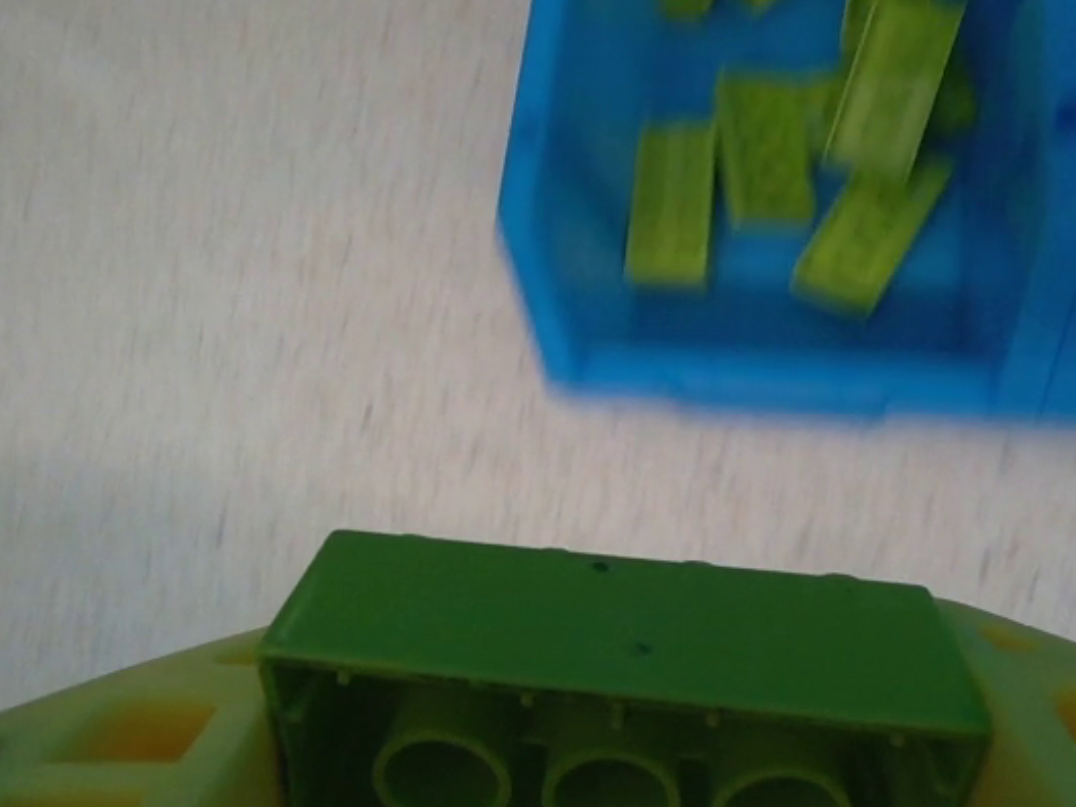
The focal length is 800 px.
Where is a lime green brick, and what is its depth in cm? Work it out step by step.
Pixel: (757, 109)
Edges: (721, 153), (808, 145)
Apparent size = √((808 - 721)² + (153 - 145)²) = 87 px
Actual size ≈ 3.4 cm
Distance from the camera = focal length · actual size / apparent size = 800 · 3.4 / 87 = 31.3 cm
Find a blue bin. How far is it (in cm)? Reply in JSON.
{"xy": [964, 333], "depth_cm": 27.9}
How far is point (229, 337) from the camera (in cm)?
38.1
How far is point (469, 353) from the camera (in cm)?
34.5
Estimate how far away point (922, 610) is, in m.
0.074
